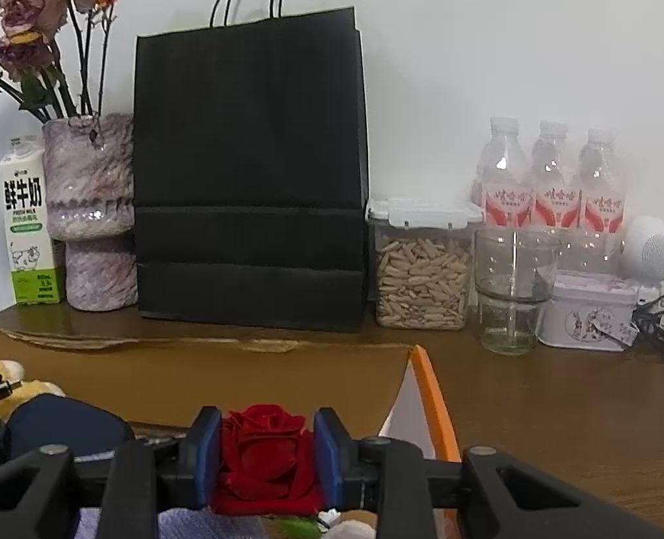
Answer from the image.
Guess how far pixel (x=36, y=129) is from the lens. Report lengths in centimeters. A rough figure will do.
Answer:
63 cm
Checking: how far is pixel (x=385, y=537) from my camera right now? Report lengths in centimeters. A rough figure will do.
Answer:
6 cm
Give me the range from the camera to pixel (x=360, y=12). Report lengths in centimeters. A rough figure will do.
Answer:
53 cm
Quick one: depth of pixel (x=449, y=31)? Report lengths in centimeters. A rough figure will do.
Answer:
52 cm
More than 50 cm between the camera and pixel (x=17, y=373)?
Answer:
No
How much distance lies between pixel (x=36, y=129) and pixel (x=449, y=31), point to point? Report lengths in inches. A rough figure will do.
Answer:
24 in
